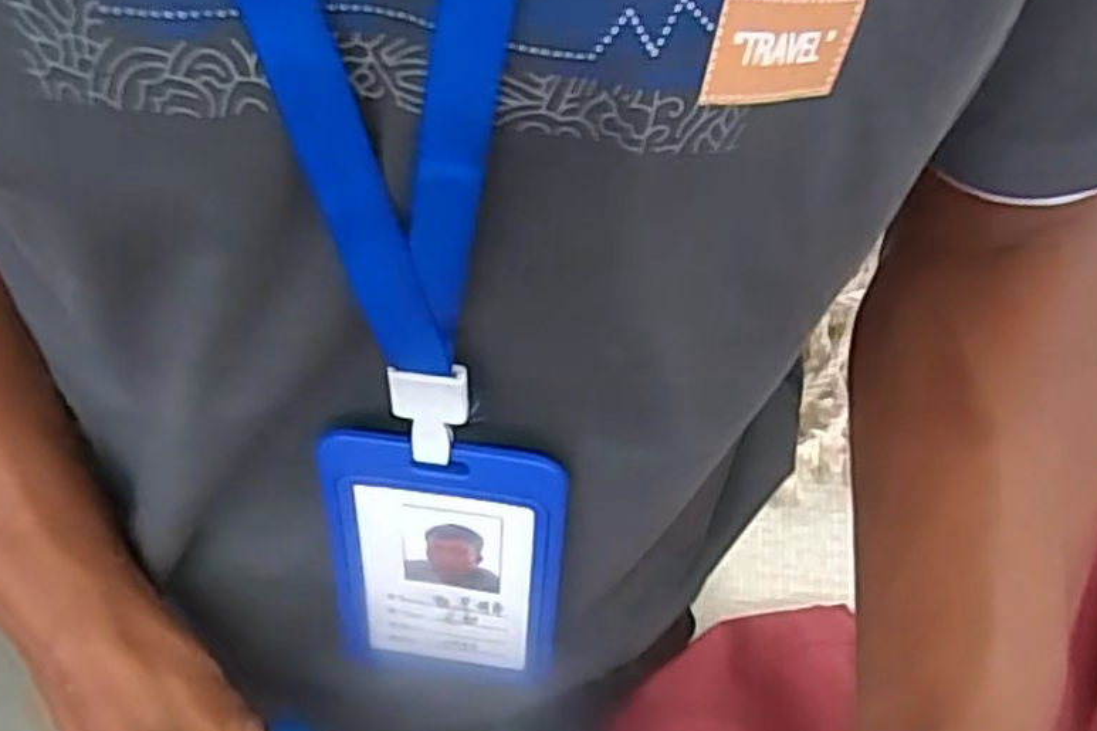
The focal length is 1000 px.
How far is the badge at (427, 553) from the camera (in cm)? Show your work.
Edge pixels: (329, 537), (564, 537)
True size: about 7.1 cm
Apparent size = 564 - 329 = 235 px
Distance = focal length * true size / apparent size = 1000 * 7.1 / 235 = 30.2 cm
